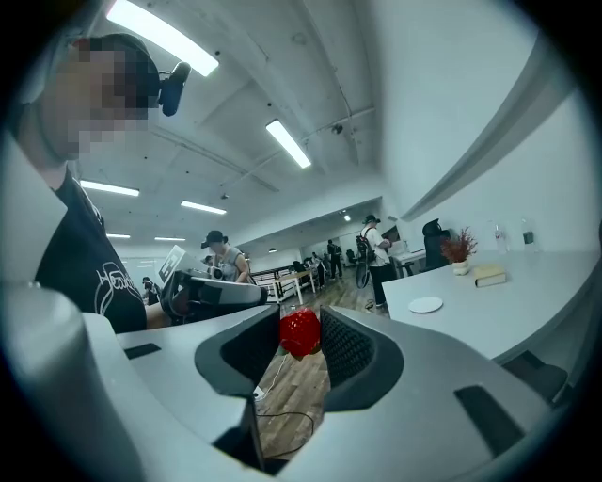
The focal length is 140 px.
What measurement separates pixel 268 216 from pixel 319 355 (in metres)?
3.882

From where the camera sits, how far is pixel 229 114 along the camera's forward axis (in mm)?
1723

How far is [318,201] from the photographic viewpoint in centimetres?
374.8

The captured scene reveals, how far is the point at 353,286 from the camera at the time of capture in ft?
13.369

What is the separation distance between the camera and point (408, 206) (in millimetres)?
2057

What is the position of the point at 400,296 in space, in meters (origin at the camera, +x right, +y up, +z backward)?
(0.567, -0.322, -0.689)

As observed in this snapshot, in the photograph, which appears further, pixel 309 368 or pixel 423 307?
pixel 309 368

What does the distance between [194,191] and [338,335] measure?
189.59 inches

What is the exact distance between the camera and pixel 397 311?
21.21 inches

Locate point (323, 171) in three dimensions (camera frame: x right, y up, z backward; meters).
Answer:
(0.613, 1.865, -3.689)

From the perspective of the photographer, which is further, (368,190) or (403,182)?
(368,190)

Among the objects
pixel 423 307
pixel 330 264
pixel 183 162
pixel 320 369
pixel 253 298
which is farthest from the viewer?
pixel 330 264

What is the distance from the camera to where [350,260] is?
4.787 m

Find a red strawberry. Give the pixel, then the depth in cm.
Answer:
(300, 332), 9.1 cm

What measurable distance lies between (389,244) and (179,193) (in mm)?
5284

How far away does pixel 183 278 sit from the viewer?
17.4 cm

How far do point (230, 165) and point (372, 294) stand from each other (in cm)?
434.7

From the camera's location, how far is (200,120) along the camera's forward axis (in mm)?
1653

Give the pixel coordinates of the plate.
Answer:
(425, 304)
